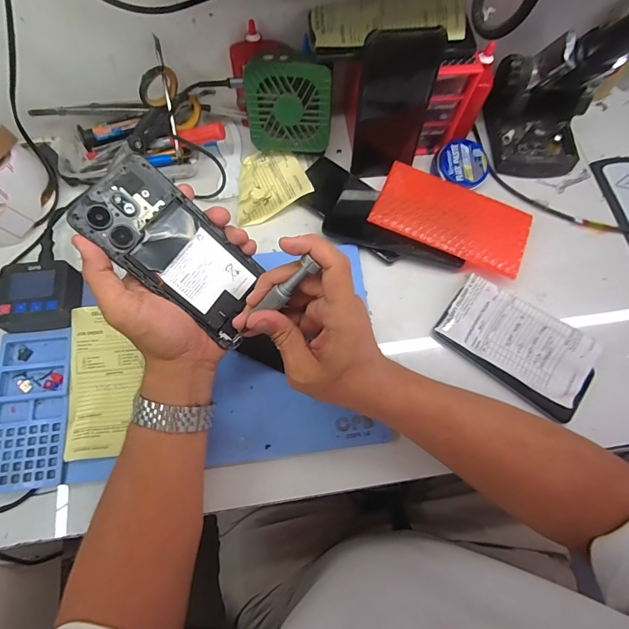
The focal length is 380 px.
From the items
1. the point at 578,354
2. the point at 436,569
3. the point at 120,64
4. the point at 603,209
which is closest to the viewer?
the point at 436,569

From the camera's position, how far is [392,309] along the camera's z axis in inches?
17.10

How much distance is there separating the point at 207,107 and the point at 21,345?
344mm

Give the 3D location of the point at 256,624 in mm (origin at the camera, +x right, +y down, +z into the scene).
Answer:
(-71, 381, 474)

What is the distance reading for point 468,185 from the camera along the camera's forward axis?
466mm

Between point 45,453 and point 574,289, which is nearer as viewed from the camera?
point 45,453

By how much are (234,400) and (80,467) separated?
0.152 metres

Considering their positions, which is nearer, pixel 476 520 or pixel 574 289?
pixel 574 289

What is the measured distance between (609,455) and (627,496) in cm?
3.5

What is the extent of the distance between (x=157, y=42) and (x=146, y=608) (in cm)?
54.4

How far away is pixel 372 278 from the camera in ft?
1.442

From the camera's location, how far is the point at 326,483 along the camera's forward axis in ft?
1.236

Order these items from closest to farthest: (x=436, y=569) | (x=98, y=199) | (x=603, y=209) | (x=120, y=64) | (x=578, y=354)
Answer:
(x=98, y=199) < (x=436, y=569) < (x=578, y=354) < (x=120, y=64) < (x=603, y=209)

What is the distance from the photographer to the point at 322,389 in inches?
11.72

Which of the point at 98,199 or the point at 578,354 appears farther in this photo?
the point at 578,354

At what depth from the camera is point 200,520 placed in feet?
1.109

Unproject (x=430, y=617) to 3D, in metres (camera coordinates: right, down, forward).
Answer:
(0.086, 0.225, 0.288)

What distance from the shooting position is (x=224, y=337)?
1.081ft

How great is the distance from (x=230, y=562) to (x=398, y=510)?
23.5 centimetres

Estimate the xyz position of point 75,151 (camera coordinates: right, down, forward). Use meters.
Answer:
(-0.300, -0.204, 0.470)

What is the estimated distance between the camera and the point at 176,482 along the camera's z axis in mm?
316

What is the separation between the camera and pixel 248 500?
0.361 m

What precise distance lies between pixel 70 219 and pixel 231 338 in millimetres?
151
